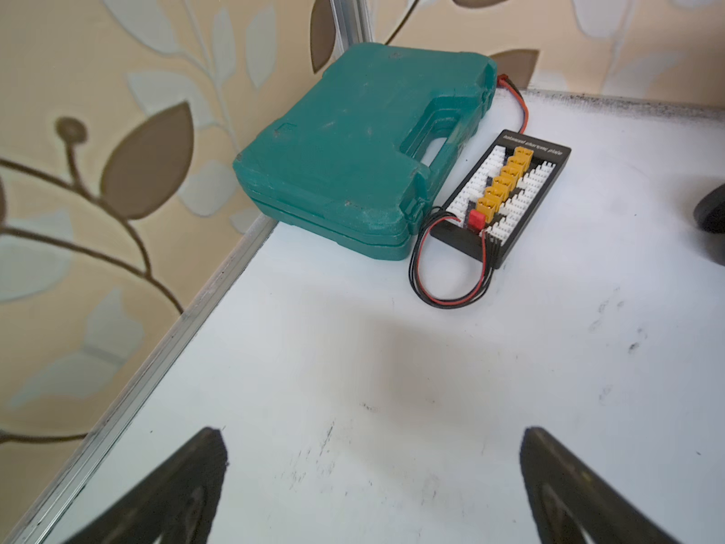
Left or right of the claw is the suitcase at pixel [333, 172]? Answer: Going by the photo, left.
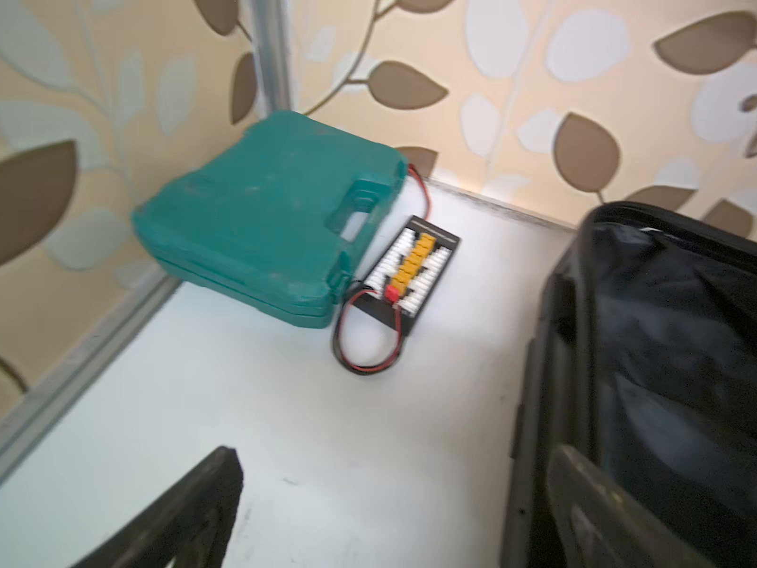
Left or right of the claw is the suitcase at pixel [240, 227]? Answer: Going by the photo, left.
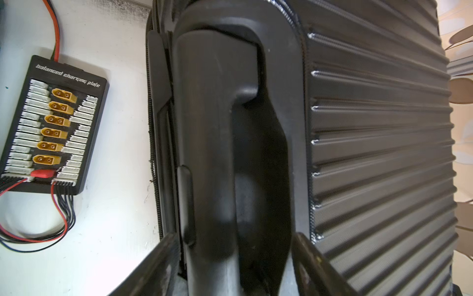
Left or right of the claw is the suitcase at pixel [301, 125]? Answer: Going by the photo, right.
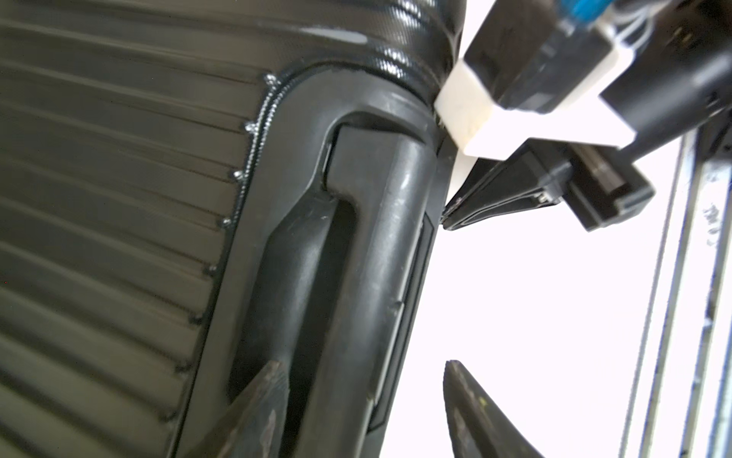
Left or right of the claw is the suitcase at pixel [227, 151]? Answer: Going by the photo, left.
